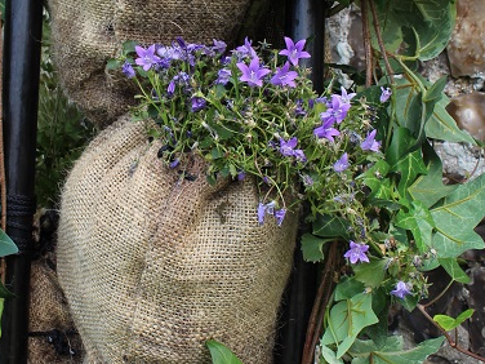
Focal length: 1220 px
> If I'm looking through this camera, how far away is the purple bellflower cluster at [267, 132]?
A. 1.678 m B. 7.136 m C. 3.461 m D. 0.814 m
D
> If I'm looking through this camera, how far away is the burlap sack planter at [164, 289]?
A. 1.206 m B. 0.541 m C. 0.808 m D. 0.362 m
C
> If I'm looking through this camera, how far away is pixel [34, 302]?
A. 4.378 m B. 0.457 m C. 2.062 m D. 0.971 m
D
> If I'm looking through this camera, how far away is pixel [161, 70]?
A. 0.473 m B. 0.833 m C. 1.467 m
B
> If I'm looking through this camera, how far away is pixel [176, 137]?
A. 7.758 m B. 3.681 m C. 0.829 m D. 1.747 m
C
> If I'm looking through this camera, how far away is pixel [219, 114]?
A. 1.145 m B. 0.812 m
B
